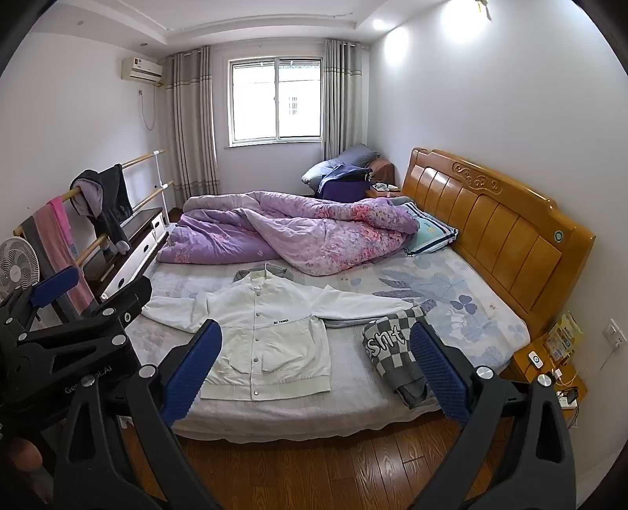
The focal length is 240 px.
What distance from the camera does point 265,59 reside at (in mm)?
2625

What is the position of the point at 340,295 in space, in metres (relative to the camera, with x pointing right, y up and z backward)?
(0.136, -0.183, -1.121)

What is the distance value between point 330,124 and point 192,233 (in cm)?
269.9

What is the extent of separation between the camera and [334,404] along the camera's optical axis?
2.206ft

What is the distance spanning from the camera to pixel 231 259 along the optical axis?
4.325 ft

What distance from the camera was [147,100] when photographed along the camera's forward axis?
2220mm

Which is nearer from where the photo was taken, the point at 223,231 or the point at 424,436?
the point at 424,436

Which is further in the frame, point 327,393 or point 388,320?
point 388,320

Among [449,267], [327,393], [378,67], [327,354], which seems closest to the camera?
[327,393]

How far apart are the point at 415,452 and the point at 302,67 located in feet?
14.08

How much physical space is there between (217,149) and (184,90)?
3.623 feet

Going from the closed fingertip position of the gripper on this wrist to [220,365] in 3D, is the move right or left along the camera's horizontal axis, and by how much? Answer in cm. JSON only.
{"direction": "left", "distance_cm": 32.7}

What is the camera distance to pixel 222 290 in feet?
3.69

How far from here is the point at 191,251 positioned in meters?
1.31

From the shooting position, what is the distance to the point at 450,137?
1.52 meters

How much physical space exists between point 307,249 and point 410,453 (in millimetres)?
1220

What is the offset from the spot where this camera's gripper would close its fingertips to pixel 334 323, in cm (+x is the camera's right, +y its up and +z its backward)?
(9.4, -23.8, -84.2)

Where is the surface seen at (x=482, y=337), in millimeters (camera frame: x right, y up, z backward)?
(758, -360, -828)

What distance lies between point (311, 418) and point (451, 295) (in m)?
0.90

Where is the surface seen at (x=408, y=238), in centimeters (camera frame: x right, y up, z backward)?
(61.6, 11.4, -145.9)

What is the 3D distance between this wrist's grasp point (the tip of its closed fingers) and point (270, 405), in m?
0.70

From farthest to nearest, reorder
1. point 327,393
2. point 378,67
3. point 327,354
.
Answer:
point 378,67 → point 327,354 → point 327,393

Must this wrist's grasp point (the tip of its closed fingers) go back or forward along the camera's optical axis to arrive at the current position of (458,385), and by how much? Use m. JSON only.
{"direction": "back", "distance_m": 0.039}

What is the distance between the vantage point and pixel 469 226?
129.9 centimetres

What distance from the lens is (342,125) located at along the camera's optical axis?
10.427ft

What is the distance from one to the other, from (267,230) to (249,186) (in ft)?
7.84

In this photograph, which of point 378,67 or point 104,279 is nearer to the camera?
point 104,279
